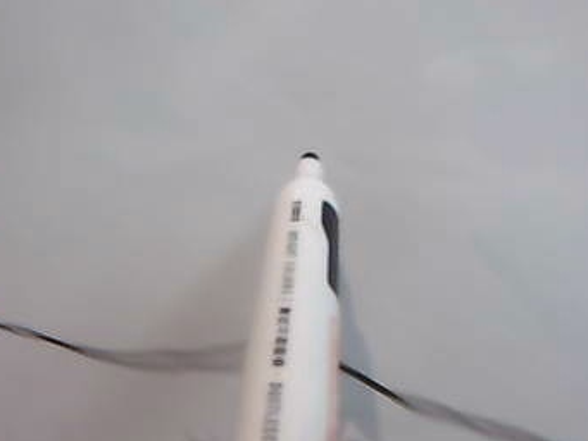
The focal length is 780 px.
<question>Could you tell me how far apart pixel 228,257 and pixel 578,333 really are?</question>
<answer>That's roughly 11.1 cm.</answer>
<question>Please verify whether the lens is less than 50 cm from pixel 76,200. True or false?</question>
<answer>True</answer>
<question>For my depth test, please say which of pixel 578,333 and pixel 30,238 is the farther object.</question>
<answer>It's pixel 30,238.</answer>
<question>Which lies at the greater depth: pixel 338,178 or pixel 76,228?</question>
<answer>Pixel 76,228, it's more distant.</answer>
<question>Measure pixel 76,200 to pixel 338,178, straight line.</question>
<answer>Best guess: 10.3 cm.</answer>
